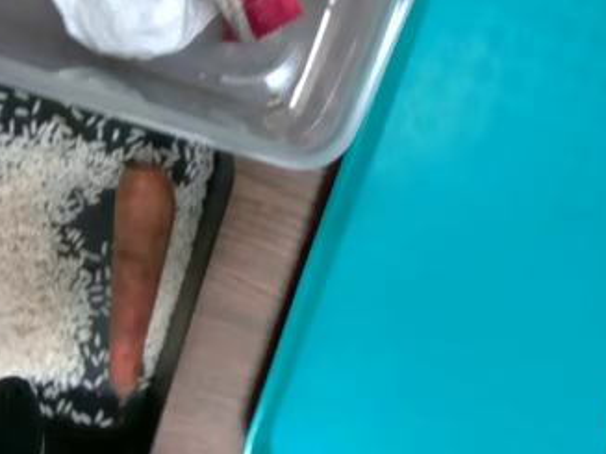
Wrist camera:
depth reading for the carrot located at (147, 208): 27.3 cm
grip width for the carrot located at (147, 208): 2.2 cm
